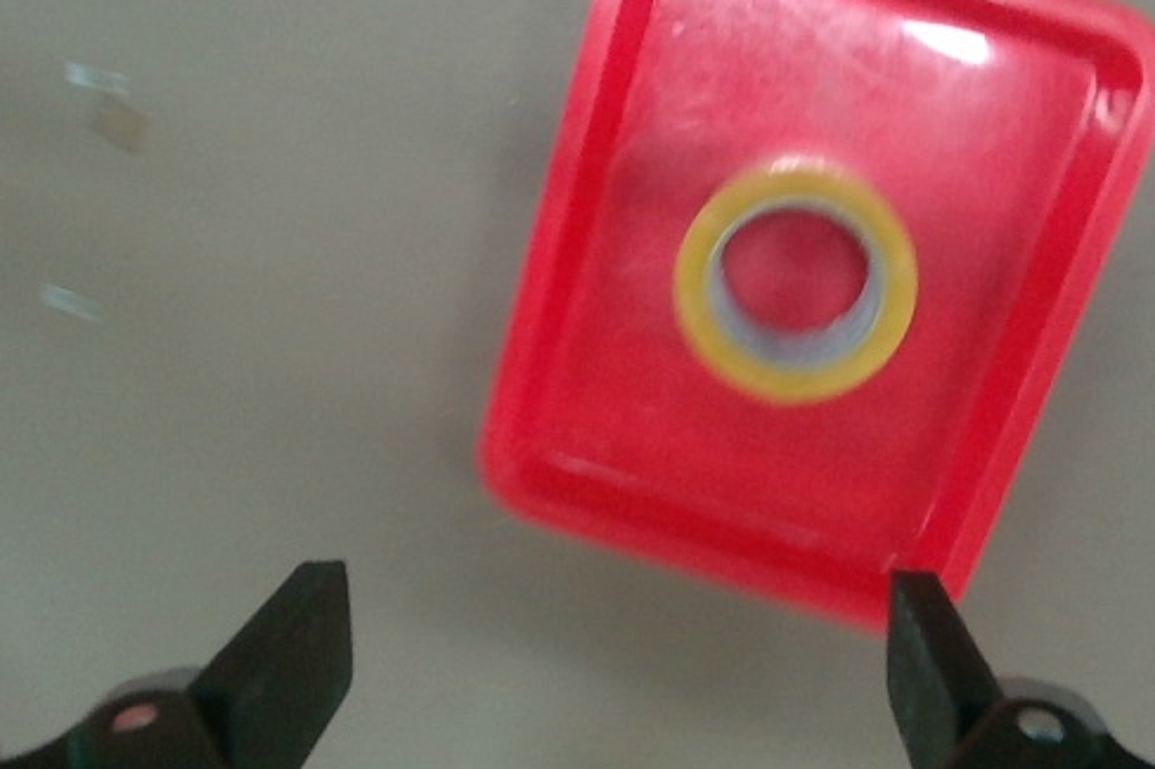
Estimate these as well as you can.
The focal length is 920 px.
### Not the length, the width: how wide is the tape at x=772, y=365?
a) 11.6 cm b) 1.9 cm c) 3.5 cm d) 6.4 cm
a

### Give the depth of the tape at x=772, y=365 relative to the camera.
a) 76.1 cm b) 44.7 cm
b

